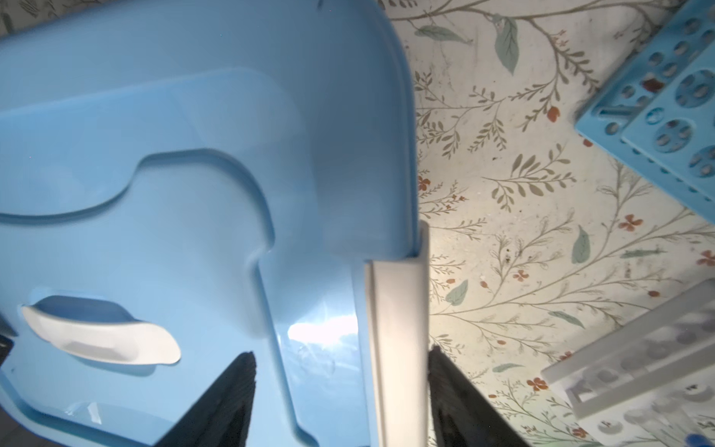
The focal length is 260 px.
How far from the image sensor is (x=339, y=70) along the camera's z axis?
0.189ft

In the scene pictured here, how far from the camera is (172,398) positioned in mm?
131

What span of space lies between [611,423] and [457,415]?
279 mm

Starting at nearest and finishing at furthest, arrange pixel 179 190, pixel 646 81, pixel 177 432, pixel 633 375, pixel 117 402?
pixel 177 432 → pixel 179 190 → pixel 117 402 → pixel 646 81 → pixel 633 375

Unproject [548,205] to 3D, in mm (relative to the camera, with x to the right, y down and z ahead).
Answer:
(162, -14, 232)

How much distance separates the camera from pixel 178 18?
5.7cm

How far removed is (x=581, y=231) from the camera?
0.23m

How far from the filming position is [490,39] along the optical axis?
0.644ft

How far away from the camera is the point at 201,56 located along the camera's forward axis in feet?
0.20

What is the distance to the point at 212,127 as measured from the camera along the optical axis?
2.72 inches

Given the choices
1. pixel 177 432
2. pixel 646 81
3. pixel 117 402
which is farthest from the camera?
pixel 646 81

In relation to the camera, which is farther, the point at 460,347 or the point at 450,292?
the point at 460,347

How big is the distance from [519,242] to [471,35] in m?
0.17

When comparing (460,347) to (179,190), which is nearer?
(179,190)

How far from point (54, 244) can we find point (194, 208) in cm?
7.5

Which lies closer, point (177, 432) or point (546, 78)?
point (177, 432)

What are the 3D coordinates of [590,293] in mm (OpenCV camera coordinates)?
(213, 60, 253)

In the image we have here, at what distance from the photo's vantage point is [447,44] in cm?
20.2

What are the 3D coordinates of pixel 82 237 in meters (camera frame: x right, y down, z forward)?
(-0.108, 0.005, 0.094)

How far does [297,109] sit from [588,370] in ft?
1.16

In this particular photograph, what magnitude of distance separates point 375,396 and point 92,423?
7.72 inches

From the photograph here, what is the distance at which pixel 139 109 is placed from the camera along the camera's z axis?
69 millimetres

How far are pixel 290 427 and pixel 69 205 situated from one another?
12.8 centimetres
